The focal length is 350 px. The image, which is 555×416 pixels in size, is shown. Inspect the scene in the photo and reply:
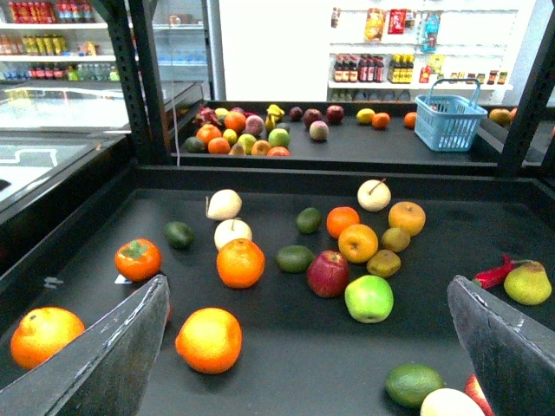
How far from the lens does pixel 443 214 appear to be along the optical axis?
94.8 centimetres

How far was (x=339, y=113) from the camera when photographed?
5.789 feet

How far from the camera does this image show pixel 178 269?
744 mm

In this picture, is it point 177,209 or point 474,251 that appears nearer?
point 474,251

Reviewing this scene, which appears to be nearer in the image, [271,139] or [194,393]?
[194,393]

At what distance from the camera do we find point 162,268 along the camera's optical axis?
0.749 meters

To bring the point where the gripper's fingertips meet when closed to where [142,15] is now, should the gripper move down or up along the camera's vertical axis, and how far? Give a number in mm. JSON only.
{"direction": "up", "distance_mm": 506}

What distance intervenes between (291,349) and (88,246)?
55.3cm

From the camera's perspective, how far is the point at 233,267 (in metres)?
0.653

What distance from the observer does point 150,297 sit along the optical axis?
8.7 centimetres

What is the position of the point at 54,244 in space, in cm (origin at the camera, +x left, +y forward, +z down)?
(46.8, 72.0, 6.9)

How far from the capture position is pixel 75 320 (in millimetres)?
540

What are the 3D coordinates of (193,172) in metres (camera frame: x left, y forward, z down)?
(0.249, 1.038, -0.118)

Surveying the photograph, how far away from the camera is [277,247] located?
81.9 cm

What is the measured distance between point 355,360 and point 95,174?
77.0 cm

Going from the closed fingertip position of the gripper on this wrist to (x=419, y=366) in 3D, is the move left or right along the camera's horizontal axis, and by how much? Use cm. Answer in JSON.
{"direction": "right", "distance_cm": 20.0}

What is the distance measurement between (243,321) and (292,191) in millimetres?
512

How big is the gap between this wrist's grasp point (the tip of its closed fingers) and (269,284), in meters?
0.620

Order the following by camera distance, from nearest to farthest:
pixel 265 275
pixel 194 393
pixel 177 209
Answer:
pixel 194 393 < pixel 265 275 < pixel 177 209

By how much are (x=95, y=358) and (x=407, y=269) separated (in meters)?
0.758

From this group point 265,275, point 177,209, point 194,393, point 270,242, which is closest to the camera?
point 194,393

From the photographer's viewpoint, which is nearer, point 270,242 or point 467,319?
point 467,319

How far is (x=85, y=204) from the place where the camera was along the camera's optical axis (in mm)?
845

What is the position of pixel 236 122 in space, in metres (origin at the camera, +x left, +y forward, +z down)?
(0.182, 1.557, -0.404)

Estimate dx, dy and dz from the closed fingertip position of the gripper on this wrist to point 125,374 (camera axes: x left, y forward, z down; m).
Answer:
(0.042, -0.023, 0.015)

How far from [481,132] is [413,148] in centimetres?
27.6

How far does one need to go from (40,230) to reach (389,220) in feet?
2.604
